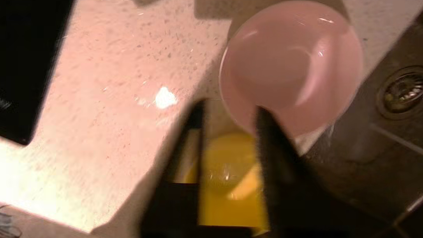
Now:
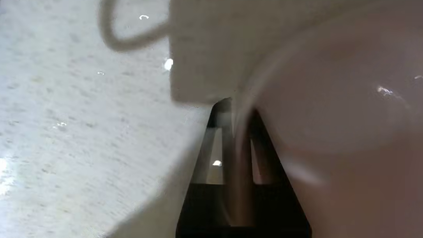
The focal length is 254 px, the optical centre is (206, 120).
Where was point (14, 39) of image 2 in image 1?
[67, 45]
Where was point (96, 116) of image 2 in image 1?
[115, 84]
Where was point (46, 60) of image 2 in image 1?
[85, 54]
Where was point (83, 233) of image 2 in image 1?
[113, 182]
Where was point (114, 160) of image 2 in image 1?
[129, 113]
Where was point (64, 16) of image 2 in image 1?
[94, 27]
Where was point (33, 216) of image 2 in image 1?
[77, 175]
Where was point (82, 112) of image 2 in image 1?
[107, 83]
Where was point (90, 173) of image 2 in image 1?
[114, 127]
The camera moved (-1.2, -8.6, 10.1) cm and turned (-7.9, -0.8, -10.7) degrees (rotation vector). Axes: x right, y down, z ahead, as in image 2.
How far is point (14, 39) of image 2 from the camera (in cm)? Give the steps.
In image 1: (67, 45)
Lens distortion: small
Corrected for the turn = (67, 45) rotated by (7.9, 0.8, 10.7) degrees = (84, -20)
Shift in x = 84 - 14 = 70 px
Pixels from centre = 84 - 206 = -122 px
Depth = (focal length · move right - pixels from centre · move ahead) / shift = (254 · (-1.2) - (-122) · 10.1) / 70 = (-304.8 - (-1232.2)) / 70 = 927.4 / 70 = 13.2 cm
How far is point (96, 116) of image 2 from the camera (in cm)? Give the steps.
In image 1: (115, 84)
Lens distortion: small
Corrected for the turn = (115, 84) rotated by (7.9, 0.8, 10.7) degrees = (128, 31)
Shift in y = 31 - 116 = -85 px
Pixels from centre = 31 - 120 = -89 px
Depth = (focal length · move down - pixels from centre · move ahead) / shift = (254 · (-8.6) - (-89) · 10.1) / (-85) = (-2184.4 - (-898.9)) / (-85) = -1285.5 / (-85) = 15.1 cm
